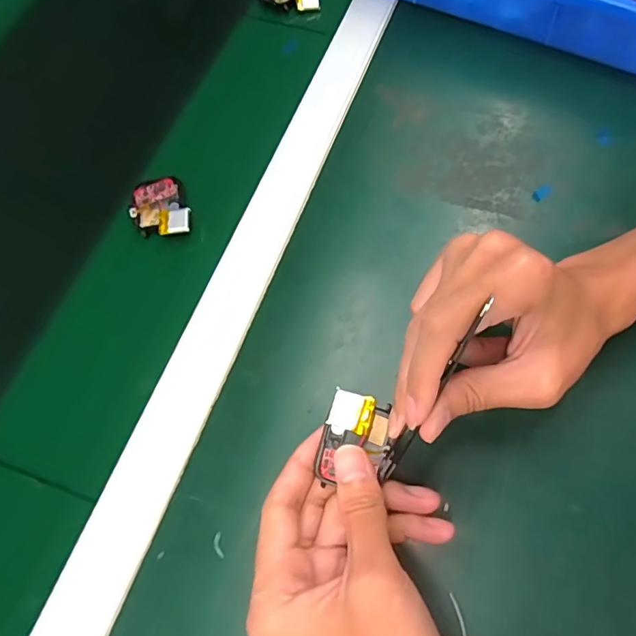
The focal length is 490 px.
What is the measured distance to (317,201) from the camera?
368 mm

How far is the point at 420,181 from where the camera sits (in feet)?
1.176

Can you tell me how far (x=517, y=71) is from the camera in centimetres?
37.7

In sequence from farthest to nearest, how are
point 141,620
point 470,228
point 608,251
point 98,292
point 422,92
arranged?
point 98,292
point 422,92
point 470,228
point 141,620
point 608,251

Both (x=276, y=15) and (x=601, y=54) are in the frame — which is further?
(x=276, y=15)

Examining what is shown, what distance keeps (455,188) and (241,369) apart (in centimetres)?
20.1

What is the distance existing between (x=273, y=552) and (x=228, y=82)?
1.390ft

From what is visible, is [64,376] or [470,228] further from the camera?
[64,376]

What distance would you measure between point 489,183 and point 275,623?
301 millimetres

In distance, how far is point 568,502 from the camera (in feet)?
0.891

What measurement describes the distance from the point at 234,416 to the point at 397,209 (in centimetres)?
18.2

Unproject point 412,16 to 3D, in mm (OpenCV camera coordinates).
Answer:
(88, -278, 417)

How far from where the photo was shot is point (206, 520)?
1.021ft

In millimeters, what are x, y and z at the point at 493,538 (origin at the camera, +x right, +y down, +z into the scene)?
(102, 125, 278)

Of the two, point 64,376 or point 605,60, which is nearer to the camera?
point 605,60

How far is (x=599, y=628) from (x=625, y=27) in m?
0.397

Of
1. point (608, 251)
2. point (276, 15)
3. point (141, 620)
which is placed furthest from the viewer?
point (276, 15)

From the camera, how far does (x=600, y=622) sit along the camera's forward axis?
250 millimetres

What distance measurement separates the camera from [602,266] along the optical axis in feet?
0.845

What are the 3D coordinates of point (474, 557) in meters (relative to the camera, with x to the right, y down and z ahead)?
(0.090, 0.133, 0.277)

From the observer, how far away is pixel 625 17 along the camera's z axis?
12.27 inches

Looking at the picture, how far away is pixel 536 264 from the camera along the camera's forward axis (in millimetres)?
200

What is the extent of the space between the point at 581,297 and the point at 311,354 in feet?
0.569
